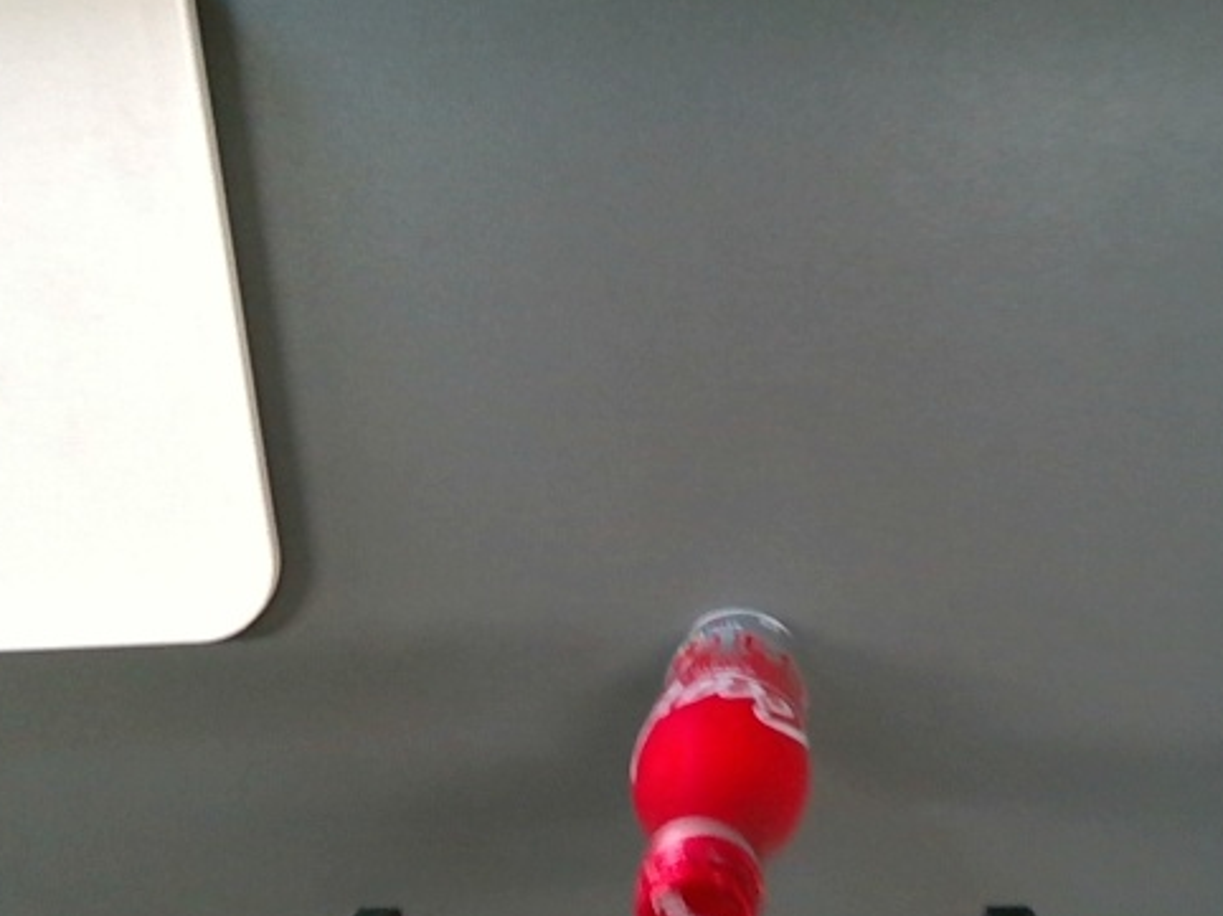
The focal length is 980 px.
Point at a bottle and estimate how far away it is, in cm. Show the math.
Position in the image: (719, 759)
Opposite edges: (633, 792), (805, 792)
Size in the image = 805 - 633 = 172 px
Real size ≈ 4.6 cm
Distance = focal length × real size / size in the image = 980 × 4.6 / 172 = 26.2 cm
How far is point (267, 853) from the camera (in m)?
0.394
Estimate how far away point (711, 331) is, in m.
0.348
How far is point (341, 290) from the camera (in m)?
0.349
